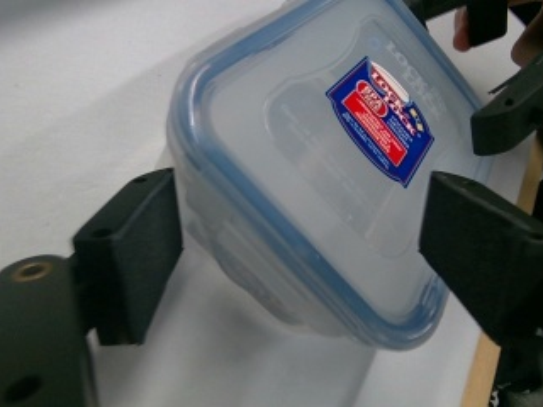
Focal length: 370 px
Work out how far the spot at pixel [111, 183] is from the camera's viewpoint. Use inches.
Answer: Approx. 4.9 in.
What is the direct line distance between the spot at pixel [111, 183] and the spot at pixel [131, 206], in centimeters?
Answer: Approx. 5.2 cm.
